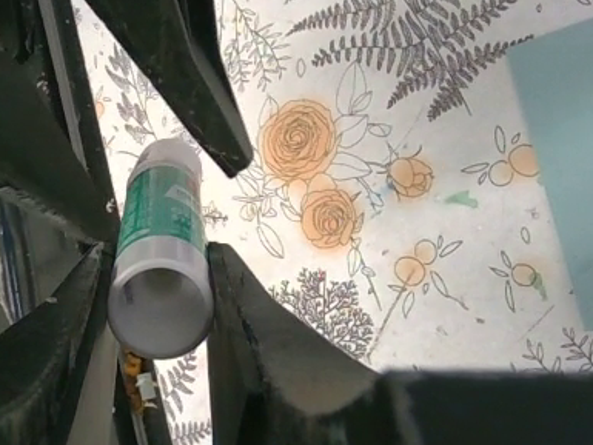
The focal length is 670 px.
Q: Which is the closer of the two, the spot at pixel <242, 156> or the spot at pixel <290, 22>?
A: The spot at pixel <242, 156> is closer to the camera.
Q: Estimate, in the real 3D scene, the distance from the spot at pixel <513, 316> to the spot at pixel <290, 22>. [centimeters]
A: Looks like 16.8 centimeters.
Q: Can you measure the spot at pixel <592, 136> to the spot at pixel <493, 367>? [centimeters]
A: Roughly 9.1 centimeters in a straight line.
